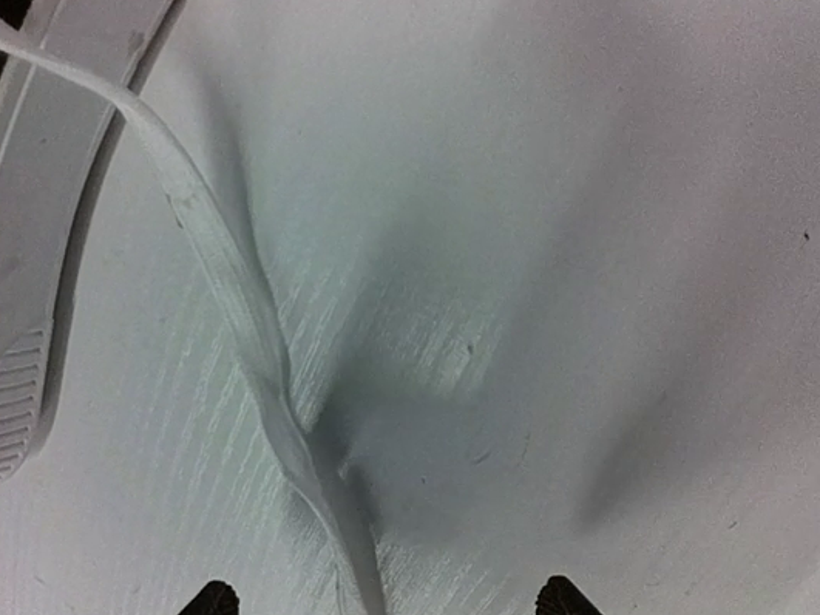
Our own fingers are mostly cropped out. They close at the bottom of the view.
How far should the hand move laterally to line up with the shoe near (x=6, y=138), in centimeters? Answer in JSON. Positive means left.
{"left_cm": 8.0}
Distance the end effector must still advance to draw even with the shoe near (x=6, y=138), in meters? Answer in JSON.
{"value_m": 0.032}
